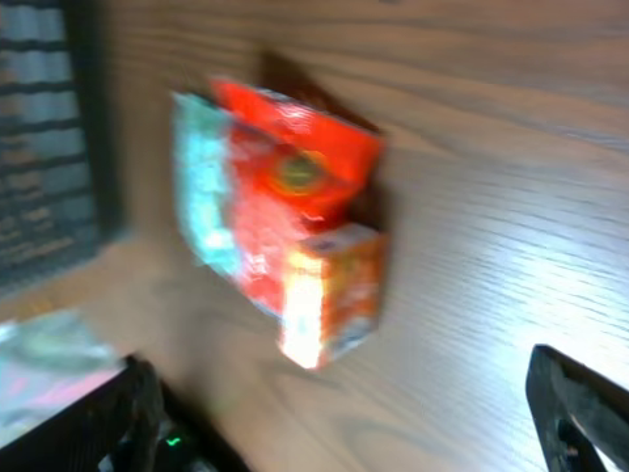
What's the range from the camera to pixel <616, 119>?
0.149 m

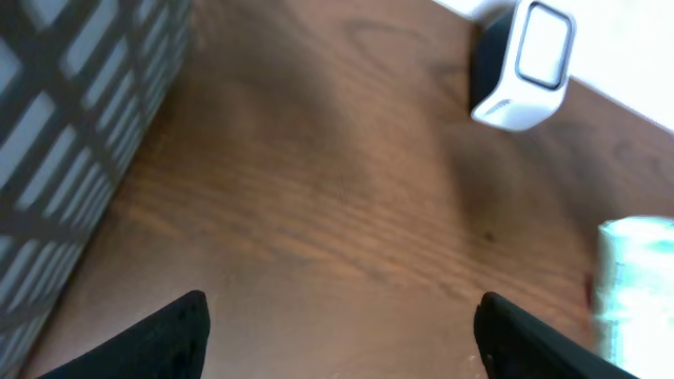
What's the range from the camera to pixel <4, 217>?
0.092 m

